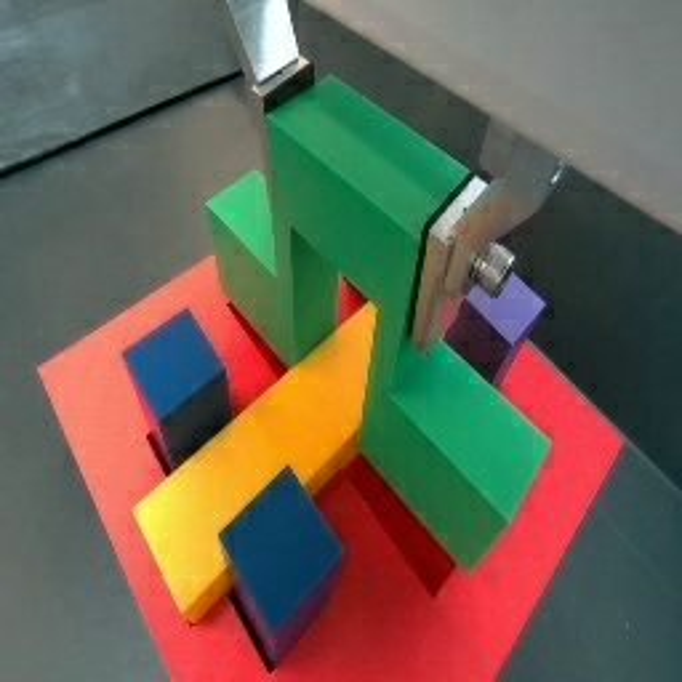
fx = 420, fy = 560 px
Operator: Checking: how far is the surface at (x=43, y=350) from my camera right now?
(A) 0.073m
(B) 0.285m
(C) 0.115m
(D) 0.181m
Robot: B
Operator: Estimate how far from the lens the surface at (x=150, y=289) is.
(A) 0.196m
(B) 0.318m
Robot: B
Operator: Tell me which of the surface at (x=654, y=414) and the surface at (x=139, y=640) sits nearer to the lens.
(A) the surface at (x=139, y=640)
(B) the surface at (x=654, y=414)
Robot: A
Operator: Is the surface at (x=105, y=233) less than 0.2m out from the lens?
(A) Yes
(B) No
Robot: B
